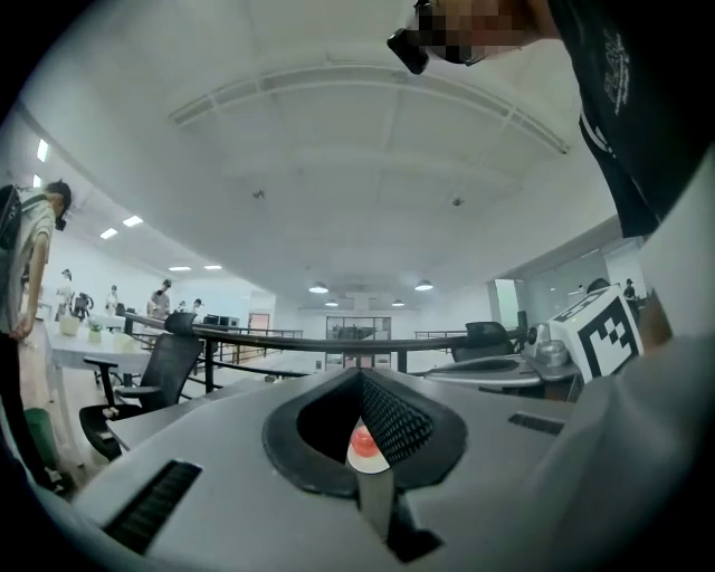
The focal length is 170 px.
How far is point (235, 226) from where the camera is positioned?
276.4 cm

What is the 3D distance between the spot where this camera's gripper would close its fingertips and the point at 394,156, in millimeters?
2975

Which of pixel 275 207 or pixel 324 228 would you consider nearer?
pixel 275 207

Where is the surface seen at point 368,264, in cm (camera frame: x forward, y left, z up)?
(559.1, -29.6, 68.8)

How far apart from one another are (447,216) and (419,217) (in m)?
0.65

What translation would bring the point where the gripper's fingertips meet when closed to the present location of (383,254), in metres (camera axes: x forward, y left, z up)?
(4.878, -0.728, 0.976)

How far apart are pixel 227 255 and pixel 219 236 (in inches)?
16.67

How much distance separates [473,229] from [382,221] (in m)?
2.28

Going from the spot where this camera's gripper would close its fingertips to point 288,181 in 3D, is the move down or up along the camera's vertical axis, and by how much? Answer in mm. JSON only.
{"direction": "up", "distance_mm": 1891}

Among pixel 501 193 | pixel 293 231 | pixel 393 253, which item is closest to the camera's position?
pixel 501 193

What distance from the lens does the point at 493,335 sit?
3.134 ft

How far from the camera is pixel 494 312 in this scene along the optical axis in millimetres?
3590

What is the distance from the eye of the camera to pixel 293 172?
2.43m

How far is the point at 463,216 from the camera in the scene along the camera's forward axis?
3.33 metres

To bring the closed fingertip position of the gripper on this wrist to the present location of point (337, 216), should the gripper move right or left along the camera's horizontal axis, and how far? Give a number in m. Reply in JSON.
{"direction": "left", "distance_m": 0.480}

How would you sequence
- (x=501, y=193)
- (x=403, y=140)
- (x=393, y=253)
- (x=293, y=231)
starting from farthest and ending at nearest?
(x=393, y=253), (x=293, y=231), (x=501, y=193), (x=403, y=140)

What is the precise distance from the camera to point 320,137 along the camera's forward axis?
189.5 cm

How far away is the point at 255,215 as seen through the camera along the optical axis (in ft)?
10.55

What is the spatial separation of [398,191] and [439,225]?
1.48 meters

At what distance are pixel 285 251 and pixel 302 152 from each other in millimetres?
3031

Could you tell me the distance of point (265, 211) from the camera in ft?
10.79

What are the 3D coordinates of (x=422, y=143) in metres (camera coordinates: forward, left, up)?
(1.955, -0.929, 2.070)

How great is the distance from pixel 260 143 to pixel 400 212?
9.494 ft

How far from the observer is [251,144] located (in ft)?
5.92

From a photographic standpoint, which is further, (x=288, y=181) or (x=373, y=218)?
(x=373, y=218)

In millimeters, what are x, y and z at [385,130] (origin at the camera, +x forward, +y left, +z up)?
(1805, -363, 2108)
